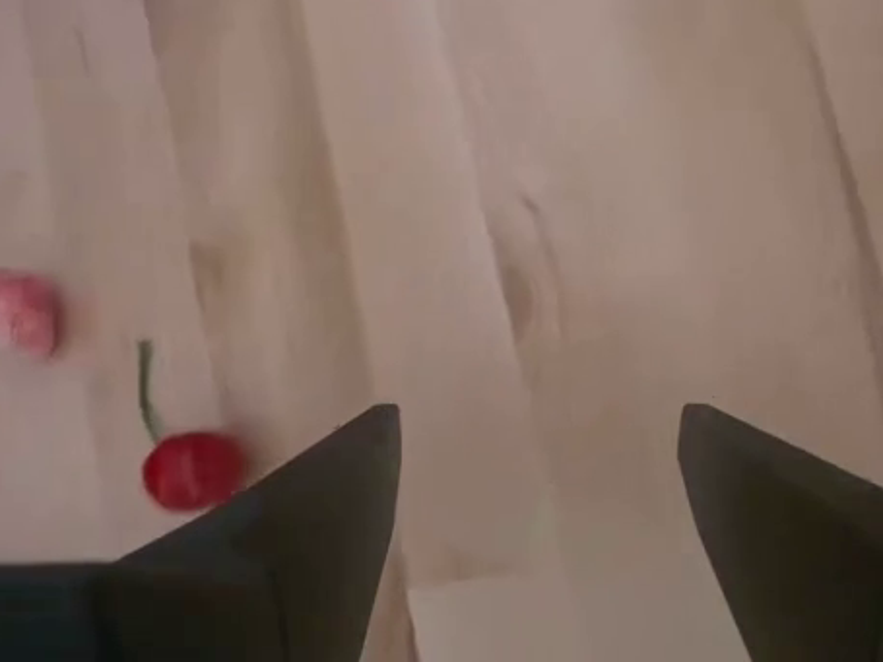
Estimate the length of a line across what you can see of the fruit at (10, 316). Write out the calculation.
Physical size: about 2.4 cm
Endpoints: (3, 347), (22, 272)
Size in the image = sqrt((22 - 3)^2 + (347 - 272)^2) = 77 px
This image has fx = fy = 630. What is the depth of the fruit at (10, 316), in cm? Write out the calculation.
Depth = focal length * physical size / size in the image = 630 * 2.4 / 77 = 19.6 cm
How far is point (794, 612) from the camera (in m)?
0.075
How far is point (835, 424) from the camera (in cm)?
15.5
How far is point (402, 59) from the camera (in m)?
0.183
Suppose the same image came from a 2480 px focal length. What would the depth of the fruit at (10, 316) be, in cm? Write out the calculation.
Depth = focal length * physical size / size in the image = 2480 * 2.4 / 77 = 77.3 cm
